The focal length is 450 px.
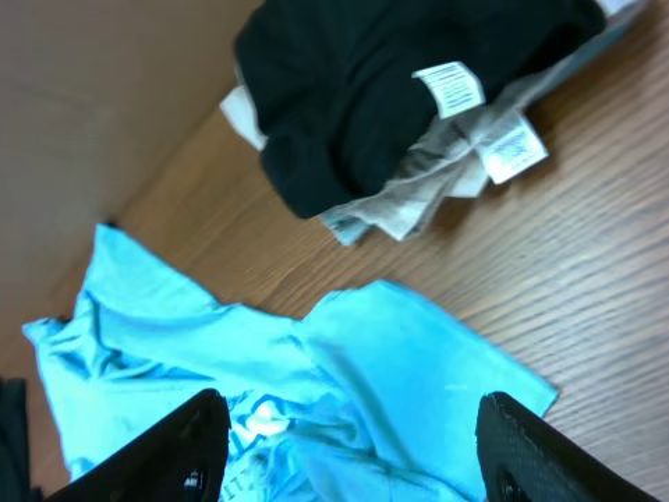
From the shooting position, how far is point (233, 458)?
45.9cm

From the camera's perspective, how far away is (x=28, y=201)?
0.584m

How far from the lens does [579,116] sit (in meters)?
0.310

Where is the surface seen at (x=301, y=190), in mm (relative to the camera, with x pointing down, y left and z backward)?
(-42, 22, -317)

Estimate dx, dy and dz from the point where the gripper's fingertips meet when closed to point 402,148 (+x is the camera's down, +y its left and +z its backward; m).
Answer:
(-0.096, -0.037, -0.175)

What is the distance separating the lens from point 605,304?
11.28 inches

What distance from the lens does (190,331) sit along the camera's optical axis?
1.757 feet

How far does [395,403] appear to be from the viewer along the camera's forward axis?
14.54 inches

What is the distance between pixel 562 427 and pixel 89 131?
1.814 feet

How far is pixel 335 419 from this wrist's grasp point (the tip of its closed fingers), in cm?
32.5

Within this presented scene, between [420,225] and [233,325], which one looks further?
[233,325]

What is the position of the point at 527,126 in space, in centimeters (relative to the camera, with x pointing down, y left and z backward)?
(-8.2, -12.7, -29.1)

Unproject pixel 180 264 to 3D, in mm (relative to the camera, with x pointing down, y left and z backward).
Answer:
(16, 192, -574)

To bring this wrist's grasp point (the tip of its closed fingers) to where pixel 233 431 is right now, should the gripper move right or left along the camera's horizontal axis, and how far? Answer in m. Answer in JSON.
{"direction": "left", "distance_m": 0.105}

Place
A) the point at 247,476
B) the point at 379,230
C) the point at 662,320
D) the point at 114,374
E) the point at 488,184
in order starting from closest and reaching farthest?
the point at 662,320
the point at 488,184
the point at 379,230
the point at 247,476
the point at 114,374

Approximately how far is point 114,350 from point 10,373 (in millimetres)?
383

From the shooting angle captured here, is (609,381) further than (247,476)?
No

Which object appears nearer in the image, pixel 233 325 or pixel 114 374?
pixel 233 325

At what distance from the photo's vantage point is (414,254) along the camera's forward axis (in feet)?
1.235

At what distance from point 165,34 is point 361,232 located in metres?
0.288

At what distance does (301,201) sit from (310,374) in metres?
0.182

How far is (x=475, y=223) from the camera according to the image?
34.7cm

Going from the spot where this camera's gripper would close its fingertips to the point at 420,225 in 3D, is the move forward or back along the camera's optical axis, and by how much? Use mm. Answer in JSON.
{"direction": "forward", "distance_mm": 223}

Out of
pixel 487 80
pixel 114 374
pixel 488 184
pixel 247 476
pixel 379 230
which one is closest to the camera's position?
pixel 487 80

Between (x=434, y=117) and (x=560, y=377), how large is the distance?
0.192 metres

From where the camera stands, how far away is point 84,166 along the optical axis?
0.570 meters

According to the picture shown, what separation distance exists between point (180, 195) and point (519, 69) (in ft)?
1.506
